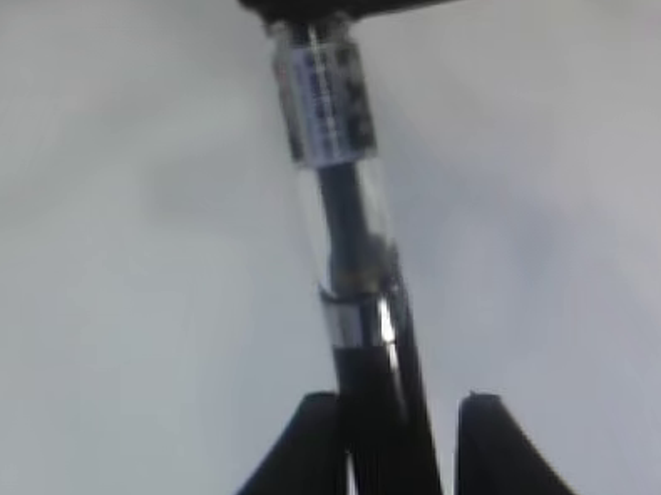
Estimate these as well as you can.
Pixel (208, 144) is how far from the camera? Depth: 32.0 cm.
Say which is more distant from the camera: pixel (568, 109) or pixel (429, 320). Looks like pixel (568, 109).
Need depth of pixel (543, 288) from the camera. 36.1 cm from the camera.
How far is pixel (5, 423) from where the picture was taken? Roughly 27.2 cm from the viewpoint.
